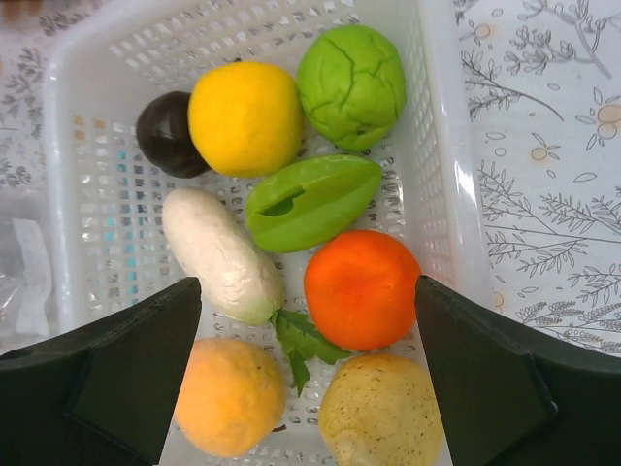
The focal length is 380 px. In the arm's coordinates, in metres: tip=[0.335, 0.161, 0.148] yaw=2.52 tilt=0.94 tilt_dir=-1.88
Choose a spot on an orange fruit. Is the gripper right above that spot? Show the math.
Orange fruit: pixel (361, 277)
Where the gripper would land: (361, 270)
Error right in the image ~ 0.000 m
Error up in the image ~ -0.004 m
Image right, in the arm's axes = (cos(yaw), sin(yaw)) = (cos(2.52), sin(2.52)) = (-0.813, 0.582)
Image up, in the arm's axes = (-sin(yaw), cos(yaw)) = (-0.582, -0.813)
Move = error right * image right + error up * image up = 0.000 * (-0.813, 0.582) + (-0.004) * (-0.582, -0.813) = (0.002, 0.003) m
Target = tip + move = (0.335, 0.161) + (0.002, 0.003) = (0.337, 0.164) m
Length of the move = sqrt(0.002**2 + 0.003**2) = 0.004 m
Lined up (within 0.02 m)? 0.004 < 0.02, so yes
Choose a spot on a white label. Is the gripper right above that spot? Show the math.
White label: pixel (37, 271)
Where the gripper would land: (361, 270)
Error right in the image ~ -0.395 m
Error up in the image ~ -0.020 m
Image right, in the arm's axes = (cos(yaw), sin(yaw)) = (cos(2.52), sin(2.52)) = (-0.813, 0.582)
Image up, in the arm's axes = (-sin(yaw), cos(yaw)) = (-0.582, -0.813)
Move = error right * image right + error up * image up = -0.395 * (-0.813, 0.582) + (-0.020) * (-0.582, -0.813) = (0.333, -0.214) m
Target = tip + move = (0.335, 0.161) + (0.333, -0.214) = (0.668, -0.053) m
Length of the move = sqrt(0.333**2 + (-0.214)**2) = 0.396 m
Lined up (within 0.02 m)? 0.396 >= 0.02, so no
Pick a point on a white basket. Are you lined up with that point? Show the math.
White basket: pixel (141, 49)
Where the gripper would land: (361, 270)
Error right in the image ~ -0.146 m
Error up in the image ~ 0.147 m
Image right, in the arm's axes = (cos(yaw), sin(yaw)) = (cos(2.52), sin(2.52)) = (-0.813, 0.582)
Image up, in the arm's axes = (-sin(yaw), cos(yaw)) = (-0.582, -0.813)
Move = error right * image right + error up * image up = -0.146 * (-0.813, 0.582) + 0.147 * (-0.582, -0.813) = (0.033, -0.204) m
Target = tip + move = (0.335, 0.161) + (0.033, -0.204) = (0.368, -0.043) m
Length of the move = sqrt(0.033**2 + (-0.204)**2) = 0.207 m
Lined up (within 0.02 m)? 0.207 >= 0.02, so no
